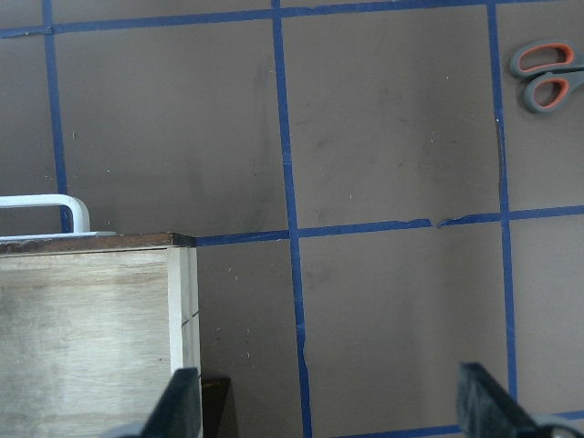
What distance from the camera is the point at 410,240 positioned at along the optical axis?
472 millimetres

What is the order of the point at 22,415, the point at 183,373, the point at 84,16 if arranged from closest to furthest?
the point at 183,373
the point at 22,415
the point at 84,16

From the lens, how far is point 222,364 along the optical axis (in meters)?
0.470

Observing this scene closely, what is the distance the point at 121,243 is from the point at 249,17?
0.293 m

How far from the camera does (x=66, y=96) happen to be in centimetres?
44.9

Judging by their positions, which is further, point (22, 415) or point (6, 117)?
point (6, 117)

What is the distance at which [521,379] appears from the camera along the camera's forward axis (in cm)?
48.5

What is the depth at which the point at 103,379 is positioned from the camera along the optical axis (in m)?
0.345

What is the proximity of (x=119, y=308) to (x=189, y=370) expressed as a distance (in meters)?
0.235

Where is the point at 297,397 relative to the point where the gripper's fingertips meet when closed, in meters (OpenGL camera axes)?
(-0.007, -0.141, -0.315)

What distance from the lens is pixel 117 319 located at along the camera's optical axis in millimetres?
348

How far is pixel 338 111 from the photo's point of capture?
1.515 feet

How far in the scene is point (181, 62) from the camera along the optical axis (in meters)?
0.452

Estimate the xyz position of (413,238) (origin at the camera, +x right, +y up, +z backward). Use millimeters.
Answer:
(134, -20, -472)

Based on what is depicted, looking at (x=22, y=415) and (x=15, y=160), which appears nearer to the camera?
(x=22, y=415)

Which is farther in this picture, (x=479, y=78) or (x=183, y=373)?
(x=479, y=78)

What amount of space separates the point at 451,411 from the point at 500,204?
24.3cm

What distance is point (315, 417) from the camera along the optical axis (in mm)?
478

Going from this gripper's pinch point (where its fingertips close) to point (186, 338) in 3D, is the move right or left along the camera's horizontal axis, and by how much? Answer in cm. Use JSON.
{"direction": "left", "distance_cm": 9.1}

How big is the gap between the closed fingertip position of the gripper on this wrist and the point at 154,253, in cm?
22.5

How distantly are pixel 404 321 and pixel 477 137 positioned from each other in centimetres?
22.1

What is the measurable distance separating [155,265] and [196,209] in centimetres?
12.2

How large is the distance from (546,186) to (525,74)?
0.126 m

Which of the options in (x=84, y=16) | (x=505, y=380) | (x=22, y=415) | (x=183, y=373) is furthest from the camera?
(x=505, y=380)

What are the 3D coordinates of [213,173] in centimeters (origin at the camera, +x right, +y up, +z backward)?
(-8.6, 5.1, -46.0)

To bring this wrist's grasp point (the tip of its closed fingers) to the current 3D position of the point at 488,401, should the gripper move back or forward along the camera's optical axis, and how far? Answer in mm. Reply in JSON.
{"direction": "back", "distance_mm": 39}

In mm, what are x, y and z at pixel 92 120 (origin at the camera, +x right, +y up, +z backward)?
(-214, 107, -452)
